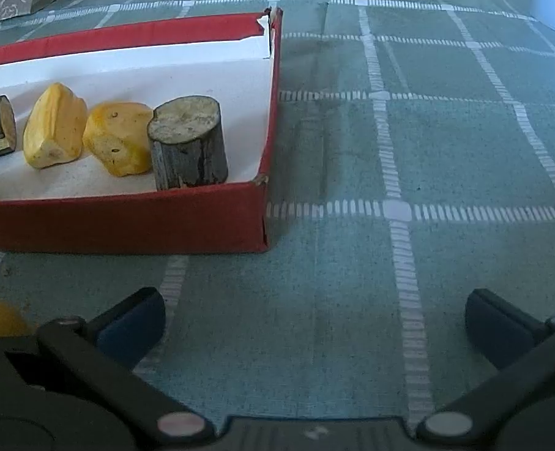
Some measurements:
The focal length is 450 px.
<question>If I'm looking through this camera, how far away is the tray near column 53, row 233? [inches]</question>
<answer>6.8</answer>
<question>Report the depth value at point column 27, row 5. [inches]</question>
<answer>18.0</answer>
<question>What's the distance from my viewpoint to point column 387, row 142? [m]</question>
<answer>0.235</answer>
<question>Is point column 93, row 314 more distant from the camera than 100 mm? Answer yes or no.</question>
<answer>yes</answer>
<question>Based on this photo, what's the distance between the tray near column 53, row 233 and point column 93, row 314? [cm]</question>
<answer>3.9</answer>
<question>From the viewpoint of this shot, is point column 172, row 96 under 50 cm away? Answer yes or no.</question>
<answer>yes</answer>
